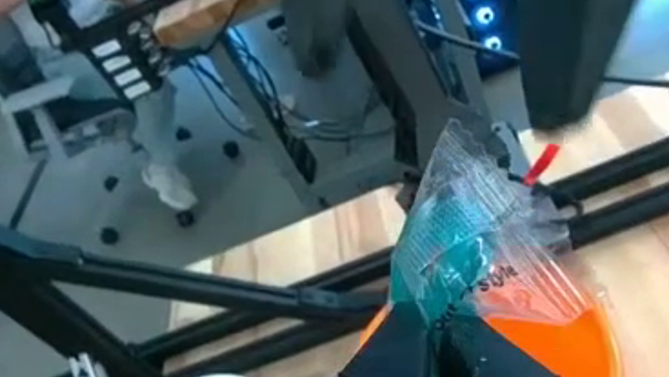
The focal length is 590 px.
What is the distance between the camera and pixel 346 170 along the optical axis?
1.826 meters

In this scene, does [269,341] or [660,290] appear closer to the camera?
[660,290]

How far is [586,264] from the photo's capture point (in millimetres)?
512

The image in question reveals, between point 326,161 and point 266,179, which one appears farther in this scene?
point 266,179

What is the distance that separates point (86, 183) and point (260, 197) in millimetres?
1099

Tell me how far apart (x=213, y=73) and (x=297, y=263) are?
1.098 m

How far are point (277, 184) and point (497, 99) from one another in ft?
2.723

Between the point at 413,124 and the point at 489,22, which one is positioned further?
the point at 489,22

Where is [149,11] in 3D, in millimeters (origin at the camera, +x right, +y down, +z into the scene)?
(-452, -433, 1547)

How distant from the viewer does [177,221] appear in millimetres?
2266

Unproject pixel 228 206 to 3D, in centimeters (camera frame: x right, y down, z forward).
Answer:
(-37.9, 6.9, 219.5)

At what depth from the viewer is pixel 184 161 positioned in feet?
8.402

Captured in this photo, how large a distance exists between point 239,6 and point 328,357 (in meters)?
1.088

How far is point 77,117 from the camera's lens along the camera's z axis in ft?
6.175

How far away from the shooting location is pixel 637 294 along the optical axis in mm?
471

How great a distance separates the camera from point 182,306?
69.4 cm

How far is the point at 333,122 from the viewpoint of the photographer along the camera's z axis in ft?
6.440
